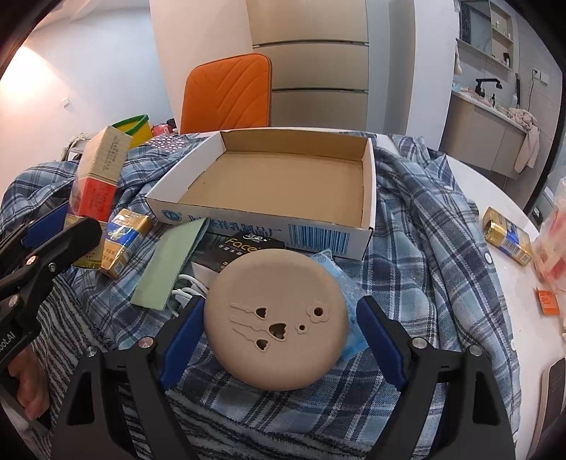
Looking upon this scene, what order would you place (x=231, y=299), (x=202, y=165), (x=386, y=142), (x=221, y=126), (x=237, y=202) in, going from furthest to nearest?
1. (x=221, y=126)
2. (x=386, y=142)
3. (x=202, y=165)
4. (x=237, y=202)
5. (x=231, y=299)

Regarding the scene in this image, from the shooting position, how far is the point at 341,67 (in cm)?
71.5

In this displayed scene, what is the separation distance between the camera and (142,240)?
218mm

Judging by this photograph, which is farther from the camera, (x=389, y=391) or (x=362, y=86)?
(x=362, y=86)

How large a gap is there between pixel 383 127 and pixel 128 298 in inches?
67.98

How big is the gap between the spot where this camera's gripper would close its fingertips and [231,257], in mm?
49

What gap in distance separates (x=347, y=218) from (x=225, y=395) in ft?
0.64

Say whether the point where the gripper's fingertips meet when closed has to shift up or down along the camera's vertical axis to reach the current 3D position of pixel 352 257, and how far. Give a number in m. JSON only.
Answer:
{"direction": "up", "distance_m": 0.020}

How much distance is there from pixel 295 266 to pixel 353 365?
0.08m

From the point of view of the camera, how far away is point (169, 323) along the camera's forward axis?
0.266 feet

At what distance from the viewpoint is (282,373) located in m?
0.09

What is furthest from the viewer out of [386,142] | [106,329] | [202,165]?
[386,142]

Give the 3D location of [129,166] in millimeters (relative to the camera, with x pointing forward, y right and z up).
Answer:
(298, -270, 128)

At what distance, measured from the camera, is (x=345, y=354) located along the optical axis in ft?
0.40

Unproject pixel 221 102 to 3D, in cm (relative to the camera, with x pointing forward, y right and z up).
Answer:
(48.1, -16.2, 36.4)

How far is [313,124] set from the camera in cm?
96.6

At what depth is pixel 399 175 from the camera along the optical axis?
0.720ft

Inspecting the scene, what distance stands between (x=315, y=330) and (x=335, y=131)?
39.1cm

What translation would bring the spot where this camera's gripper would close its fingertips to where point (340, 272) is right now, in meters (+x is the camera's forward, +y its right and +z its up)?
(0.015, 0.038, 0.013)

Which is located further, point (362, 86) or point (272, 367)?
point (362, 86)

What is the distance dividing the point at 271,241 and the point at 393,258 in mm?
111

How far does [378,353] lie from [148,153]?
461 mm

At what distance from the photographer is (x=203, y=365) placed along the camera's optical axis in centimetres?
13.0

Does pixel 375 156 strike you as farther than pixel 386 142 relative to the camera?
No

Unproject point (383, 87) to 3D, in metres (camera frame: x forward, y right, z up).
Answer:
(1.117, 0.699, 1.046)

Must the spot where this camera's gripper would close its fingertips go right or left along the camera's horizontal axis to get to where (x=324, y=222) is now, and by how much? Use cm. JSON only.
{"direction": "right", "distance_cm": 2.9}

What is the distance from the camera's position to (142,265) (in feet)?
0.64
